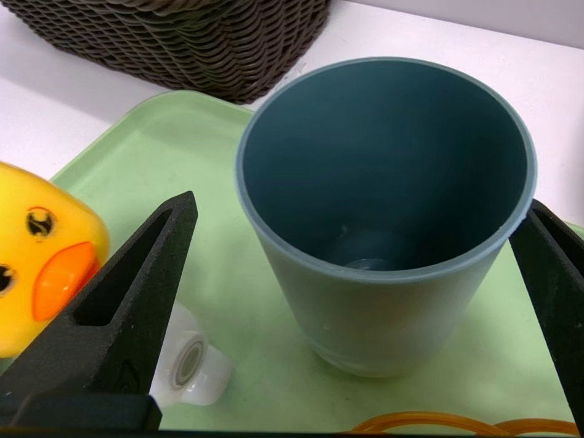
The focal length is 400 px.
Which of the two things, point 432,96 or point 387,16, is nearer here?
point 432,96

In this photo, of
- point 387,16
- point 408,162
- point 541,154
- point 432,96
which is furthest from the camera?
point 387,16

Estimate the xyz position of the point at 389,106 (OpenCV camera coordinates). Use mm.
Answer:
(30, -35, 123)

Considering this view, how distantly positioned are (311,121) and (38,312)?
0.091 meters

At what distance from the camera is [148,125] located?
281mm

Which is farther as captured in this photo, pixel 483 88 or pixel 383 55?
pixel 383 55

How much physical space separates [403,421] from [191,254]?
0.428ft

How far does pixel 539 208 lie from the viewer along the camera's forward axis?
102 mm

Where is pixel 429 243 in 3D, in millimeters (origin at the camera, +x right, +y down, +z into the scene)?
(56, 10, 161)

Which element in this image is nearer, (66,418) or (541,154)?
(66,418)

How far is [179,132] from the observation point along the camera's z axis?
0.896 feet

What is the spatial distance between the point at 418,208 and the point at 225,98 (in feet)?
0.573

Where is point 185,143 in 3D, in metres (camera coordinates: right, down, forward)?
(-0.069, -0.050, 0.266)

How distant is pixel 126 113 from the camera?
0.275 m

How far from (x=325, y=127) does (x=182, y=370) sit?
0.325 ft

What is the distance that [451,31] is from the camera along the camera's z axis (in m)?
0.300

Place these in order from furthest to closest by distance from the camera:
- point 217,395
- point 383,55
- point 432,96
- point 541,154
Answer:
point 383,55 > point 541,154 > point 217,395 > point 432,96

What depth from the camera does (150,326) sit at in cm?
8.6

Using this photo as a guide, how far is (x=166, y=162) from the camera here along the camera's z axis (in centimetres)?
25.9

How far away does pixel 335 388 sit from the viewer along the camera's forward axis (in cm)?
16.6

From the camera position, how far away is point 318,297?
0.094 m

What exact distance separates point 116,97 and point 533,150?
0.304 metres
